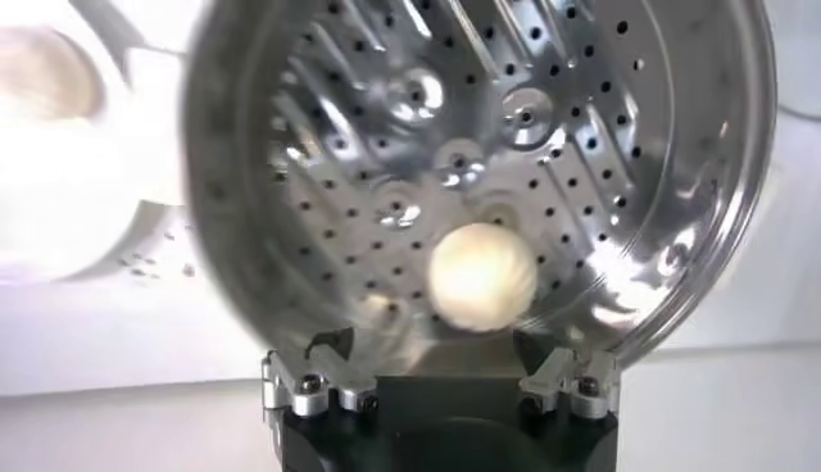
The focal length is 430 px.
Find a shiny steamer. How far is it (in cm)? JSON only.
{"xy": [668, 154], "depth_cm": 27.7}
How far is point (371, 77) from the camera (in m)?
0.26
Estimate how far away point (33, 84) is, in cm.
34.4
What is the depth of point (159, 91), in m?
0.21
